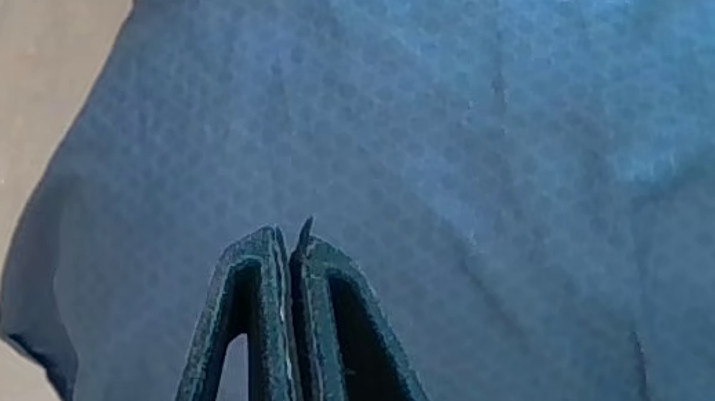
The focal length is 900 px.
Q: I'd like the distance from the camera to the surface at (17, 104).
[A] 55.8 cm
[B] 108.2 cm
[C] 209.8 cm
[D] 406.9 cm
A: [B]
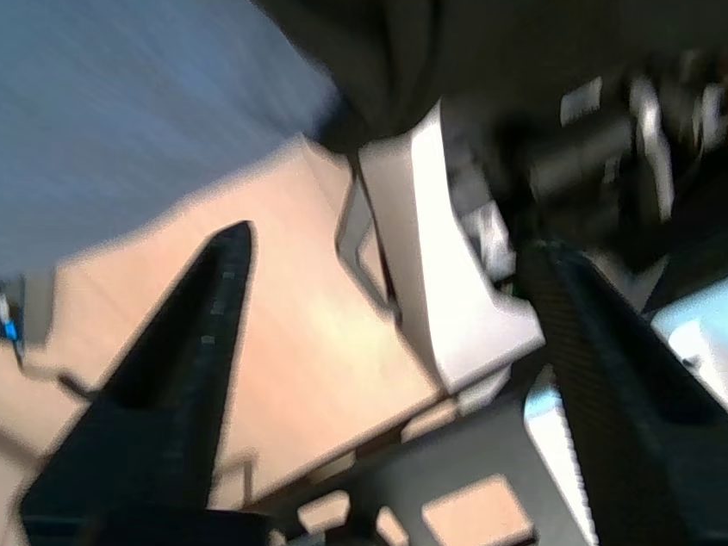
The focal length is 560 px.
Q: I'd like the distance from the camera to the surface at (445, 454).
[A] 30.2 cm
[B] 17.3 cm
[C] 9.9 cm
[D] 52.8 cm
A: [A]
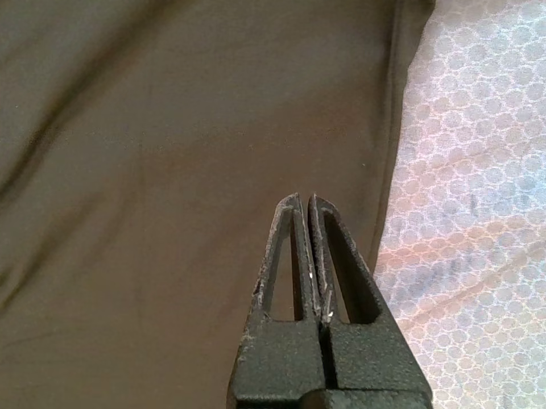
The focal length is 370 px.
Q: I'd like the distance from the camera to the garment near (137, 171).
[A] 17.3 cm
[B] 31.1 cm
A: [A]
